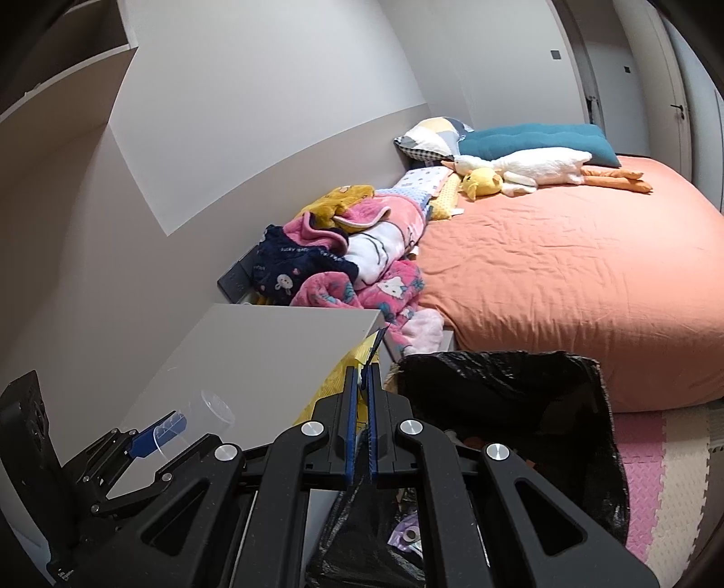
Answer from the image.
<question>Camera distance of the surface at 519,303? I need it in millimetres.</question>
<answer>665 mm</answer>
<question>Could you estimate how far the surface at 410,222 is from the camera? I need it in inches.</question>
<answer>36.2 in</answer>
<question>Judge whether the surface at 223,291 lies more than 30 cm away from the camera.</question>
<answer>Yes</answer>
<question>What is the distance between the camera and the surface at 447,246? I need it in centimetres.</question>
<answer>97.7 cm</answer>
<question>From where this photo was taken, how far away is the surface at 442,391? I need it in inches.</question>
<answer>16.5 in</answer>
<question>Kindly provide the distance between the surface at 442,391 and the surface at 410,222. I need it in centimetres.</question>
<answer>65.3 cm</answer>
